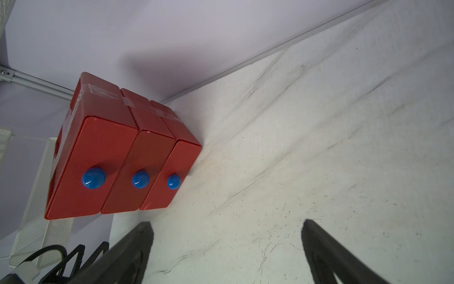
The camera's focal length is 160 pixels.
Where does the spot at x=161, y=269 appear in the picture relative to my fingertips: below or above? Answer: Below.
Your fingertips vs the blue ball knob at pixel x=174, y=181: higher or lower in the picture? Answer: Lower.
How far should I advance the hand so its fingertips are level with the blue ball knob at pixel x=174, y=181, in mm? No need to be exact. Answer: 217 millimeters.
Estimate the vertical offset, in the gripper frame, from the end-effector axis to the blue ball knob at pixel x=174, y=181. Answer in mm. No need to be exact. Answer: 153 millimeters down.
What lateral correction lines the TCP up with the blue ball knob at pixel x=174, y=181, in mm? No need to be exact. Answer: 115 millimeters left.
